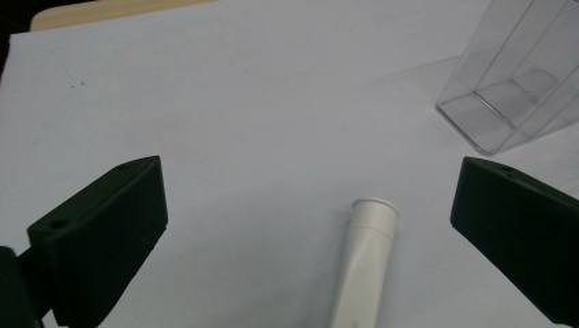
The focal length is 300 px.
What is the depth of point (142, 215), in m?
0.076
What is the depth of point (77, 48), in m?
0.284
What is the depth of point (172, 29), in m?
0.304
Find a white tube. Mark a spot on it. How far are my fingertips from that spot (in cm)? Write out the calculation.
Where the fingertips would meet: at (316, 169), depth ≈ 11.2 cm
White tube: at (374, 216), depth ≈ 15.8 cm
Ahead = object depth - fingertip depth = 15.8 - 11.2 = 4.6 cm
Right of the fingertips ≈ 3.6 cm
Down from the fingertips ≈ 2.6 cm
Distance = √(ahead² + right² + down²) = √(4.6² + 3.6² + 2.6²) = 6.4 cm
